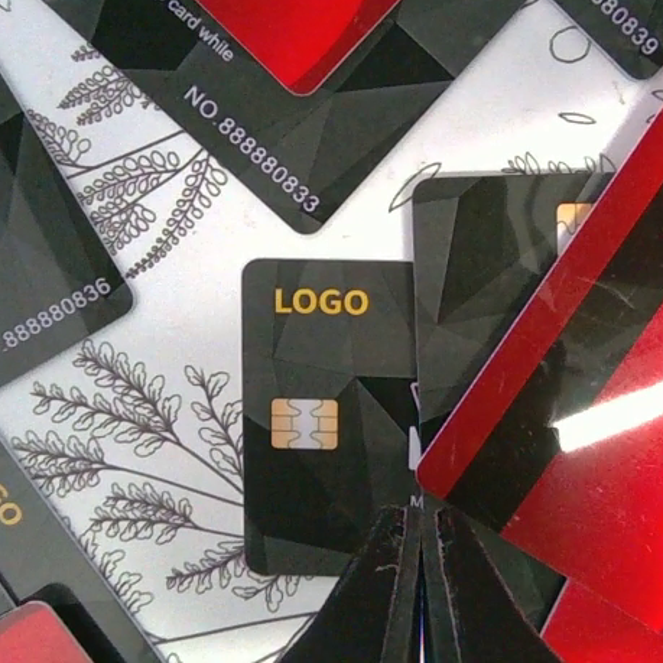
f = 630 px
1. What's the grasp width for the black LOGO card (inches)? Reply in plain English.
It's about 1.1 inches across.
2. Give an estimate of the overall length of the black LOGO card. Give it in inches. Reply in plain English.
My estimate is 2.1 inches.
